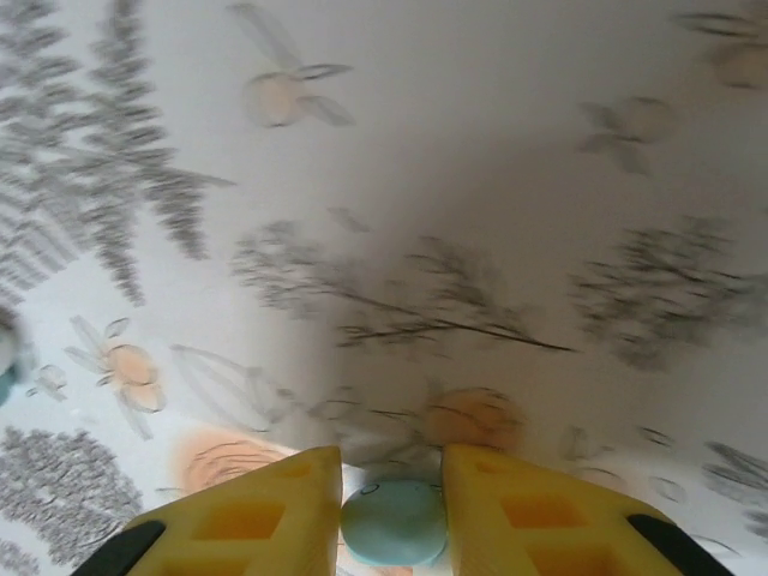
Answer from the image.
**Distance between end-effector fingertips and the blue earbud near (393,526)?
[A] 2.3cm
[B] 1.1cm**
[B] 1.1cm

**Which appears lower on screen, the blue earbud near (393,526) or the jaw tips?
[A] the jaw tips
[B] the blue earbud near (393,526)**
[B] the blue earbud near (393,526)

